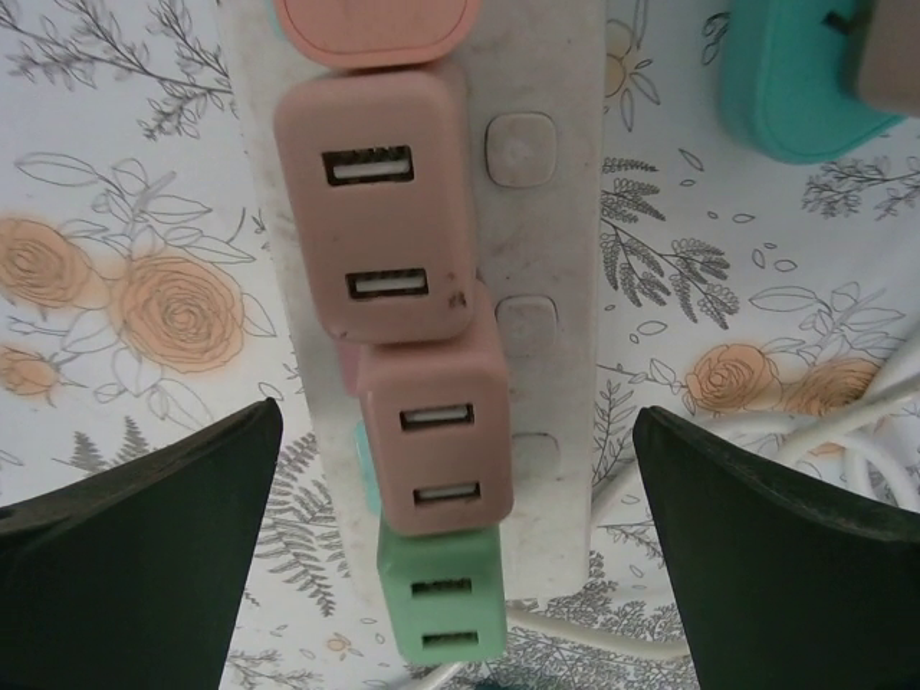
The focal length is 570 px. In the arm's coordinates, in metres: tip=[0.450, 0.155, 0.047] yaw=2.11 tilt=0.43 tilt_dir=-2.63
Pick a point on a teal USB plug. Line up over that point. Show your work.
Teal USB plug: at (442, 581)
Going straight down, the gripper lands at: (456, 415)
Error right in the picture ≈ -0.003 m
Error up in the picture ≈ -0.013 m
Picture right, in the arm's axes = (cos(yaw), sin(yaw)) = (cos(2.11), sin(2.11)) = (-0.513, 0.858)
Picture up, in the arm's axes = (-sin(yaw), cos(yaw)) = (-0.858, -0.513)
Move = error right · picture right + error up · picture up = -0.003 · (-0.513, 0.858) + (-0.013) · (-0.858, -0.513) = (0.013, 0.004) m
New position = tip + move = (0.450, 0.155) + (0.013, 0.004) = (0.463, 0.159) m
Length of the move = √(0.013² + 0.004²) = 0.014 m
Lined up already (within 0.02 m)? 0.014 < 0.02, so yes
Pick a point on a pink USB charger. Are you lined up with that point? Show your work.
Pink USB charger: at (347, 35)
Going straight down, the gripper lands at: (456, 415)
Error right in the picture ≈ -0.015 m
Error up in the picture ≈ 0.087 m
Picture right, in the arm's axes = (cos(yaw), sin(yaw)) = (cos(2.11), sin(2.11)) = (-0.513, 0.858)
Picture up, in the arm's axes = (-sin(yaw), cos(yaw)) = (-0.858, -0.513)
Move = error right · picture right + error up · picture up = -0.015 · (-0.513, 0.858) + 0.087 · (-0.858, -0.513) = (-0.067, -0.058) m
New position = tip + move = (0.450, 0.155) + (-0.067, -0.058) = (0.383, 0.097) m
Length of the move = √((-0.067)² + (-0.058)²) = 0.089 m
Lined up (within 0.02 m)? 0.089 ≥ 0.02, so no
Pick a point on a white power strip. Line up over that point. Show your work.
White power strip: at (532, 58)
Going straight down, the gripper lands at: (456, 415)
Error right in the picture ≈ 0.016 m
Error up in the picture ≈ 0.085 m
Picture right, in the arm's axes = (cos(yaw), sin(yaw)) = (cos(2.11), sin(2.11)) = (-0.513, 0.858)
Picture up, in the arm's axes = (-sin(yaw), cos(yaw)) = (-0.858, -0.513)
Move = error right · picture right + error up · picture up = 0.016 · (-0.513, 0.858) + 0.085 · (-0.858, -0.513) = (-0.081, -0.030) m
New position = tip + move = (0.450, 0.155) + (-0.081, -0.030) = (0.369, 0.125) m
Length of the move = √((-0.081)² + (-0.030)²) = 0.086 m
Lined up already (within 0.02 m)? 0.086 ≥ 0.02, so no
